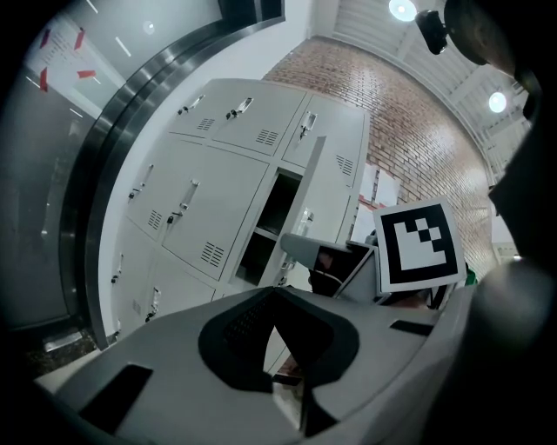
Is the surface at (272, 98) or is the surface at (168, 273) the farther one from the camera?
The surface at (272, 98)
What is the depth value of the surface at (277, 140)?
About 43.1 cm
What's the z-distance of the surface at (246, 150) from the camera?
About 42.8 cm
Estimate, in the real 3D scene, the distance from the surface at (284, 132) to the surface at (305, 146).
About 10.0 cm
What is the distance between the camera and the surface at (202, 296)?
About 37.0 cm
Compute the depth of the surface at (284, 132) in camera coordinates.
About 43.5 cm
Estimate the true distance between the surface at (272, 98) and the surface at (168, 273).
About 83.2 cm
